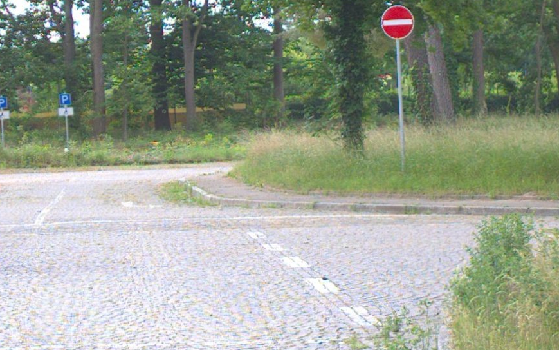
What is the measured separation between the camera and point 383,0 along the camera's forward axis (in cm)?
4382

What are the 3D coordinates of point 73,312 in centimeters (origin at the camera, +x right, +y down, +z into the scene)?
(-165, 109, 1754)

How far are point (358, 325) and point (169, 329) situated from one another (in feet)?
4.52

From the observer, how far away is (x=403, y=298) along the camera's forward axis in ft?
60.4

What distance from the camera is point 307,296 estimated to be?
18.7 m

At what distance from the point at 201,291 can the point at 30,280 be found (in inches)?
97.1

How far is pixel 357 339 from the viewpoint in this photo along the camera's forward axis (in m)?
15.2

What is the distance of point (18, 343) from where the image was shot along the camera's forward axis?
15.3m

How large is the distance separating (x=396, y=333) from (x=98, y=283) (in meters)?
5.58

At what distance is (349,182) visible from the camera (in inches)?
1633

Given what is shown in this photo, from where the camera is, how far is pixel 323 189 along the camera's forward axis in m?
42.3

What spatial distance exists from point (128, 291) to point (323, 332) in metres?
4.30

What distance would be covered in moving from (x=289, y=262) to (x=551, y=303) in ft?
38.1

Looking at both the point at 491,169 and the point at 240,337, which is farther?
the point at 491,169

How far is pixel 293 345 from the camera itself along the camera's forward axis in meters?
14.7

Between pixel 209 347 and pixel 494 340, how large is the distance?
9.69ft

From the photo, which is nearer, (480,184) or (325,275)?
(325,275)

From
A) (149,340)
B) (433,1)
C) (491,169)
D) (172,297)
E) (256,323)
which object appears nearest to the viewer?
(149,340)

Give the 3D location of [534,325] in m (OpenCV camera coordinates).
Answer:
(1.34, 0.79, 11.76)

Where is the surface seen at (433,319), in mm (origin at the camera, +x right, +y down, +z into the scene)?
(1160, 1081, 16748)

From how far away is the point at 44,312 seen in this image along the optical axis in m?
17.5

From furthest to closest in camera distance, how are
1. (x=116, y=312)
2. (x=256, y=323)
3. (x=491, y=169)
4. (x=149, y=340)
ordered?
(x=491, y=169)
(x=116, y=312)
(x=256, y=323)
(x=149, y=340)

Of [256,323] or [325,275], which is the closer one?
[256,323]
